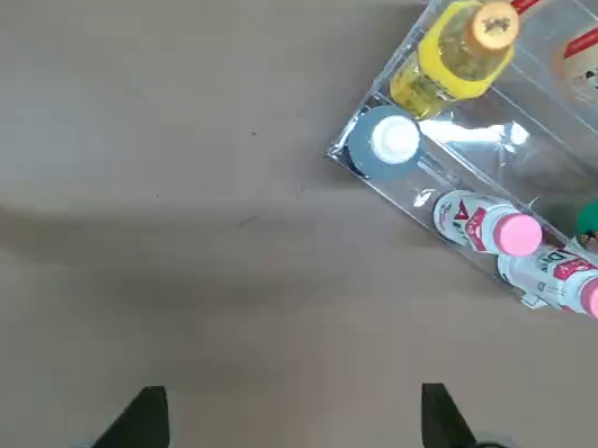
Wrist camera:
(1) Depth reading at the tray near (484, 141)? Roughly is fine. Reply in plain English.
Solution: Around 517mm.
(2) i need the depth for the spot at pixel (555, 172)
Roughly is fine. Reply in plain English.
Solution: Estimated at 518mm.
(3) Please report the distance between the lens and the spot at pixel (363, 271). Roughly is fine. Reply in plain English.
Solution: The camera is 601mm from the spot at pixel (363, 271).
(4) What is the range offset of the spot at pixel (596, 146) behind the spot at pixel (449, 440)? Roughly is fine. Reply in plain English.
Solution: Around 412mm deeper.
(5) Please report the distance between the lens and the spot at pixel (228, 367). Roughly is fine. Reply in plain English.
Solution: That's 627mm.
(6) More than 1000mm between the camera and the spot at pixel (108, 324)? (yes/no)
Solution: no
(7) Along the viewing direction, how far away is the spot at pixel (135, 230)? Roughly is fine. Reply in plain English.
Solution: The depth is 611mm.
